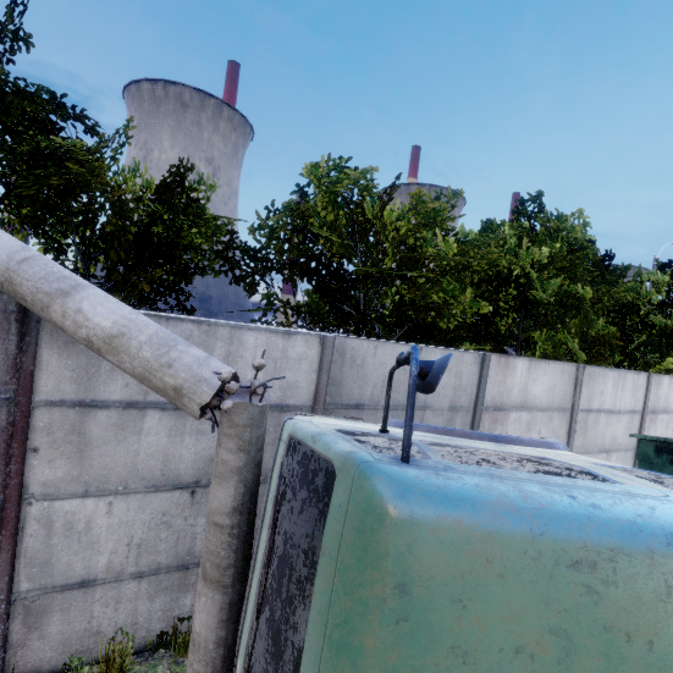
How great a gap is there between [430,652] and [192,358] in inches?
105

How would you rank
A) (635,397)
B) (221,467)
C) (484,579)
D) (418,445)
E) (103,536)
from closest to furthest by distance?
(484,579)
(418,445)
(221,467)
(103,536)
(635,397)

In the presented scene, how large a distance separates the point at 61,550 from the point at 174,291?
8.28 meters

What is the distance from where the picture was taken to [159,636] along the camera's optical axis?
14.5 feet

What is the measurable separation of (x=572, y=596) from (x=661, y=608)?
25 cm

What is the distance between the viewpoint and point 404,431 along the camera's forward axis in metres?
1.42

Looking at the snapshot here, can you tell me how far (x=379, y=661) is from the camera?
1105 mm

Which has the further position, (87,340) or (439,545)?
(87,340)

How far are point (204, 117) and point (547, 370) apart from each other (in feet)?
273

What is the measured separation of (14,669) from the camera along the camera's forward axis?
385cm

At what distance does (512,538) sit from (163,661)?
495 centimetres

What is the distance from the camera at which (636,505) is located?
1228 millimetres

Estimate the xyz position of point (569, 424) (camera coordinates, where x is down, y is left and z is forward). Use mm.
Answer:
(1796, -4750, 7676)

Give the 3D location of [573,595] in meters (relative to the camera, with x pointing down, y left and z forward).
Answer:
(0.74, -0.67, 1.07)

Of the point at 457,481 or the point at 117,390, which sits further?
the point at 117,390

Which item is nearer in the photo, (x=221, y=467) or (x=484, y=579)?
(x=484, y=579)

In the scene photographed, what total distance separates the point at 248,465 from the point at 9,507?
244 centimetres

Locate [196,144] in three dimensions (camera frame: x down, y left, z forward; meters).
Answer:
(-35.34, 25.73, 74.08)

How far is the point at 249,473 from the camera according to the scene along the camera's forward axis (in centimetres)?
319

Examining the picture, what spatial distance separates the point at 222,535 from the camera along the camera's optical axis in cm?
314

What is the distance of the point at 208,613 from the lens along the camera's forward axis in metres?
3.14

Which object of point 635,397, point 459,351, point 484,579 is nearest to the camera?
point 484,579

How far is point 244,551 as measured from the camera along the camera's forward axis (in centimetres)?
322
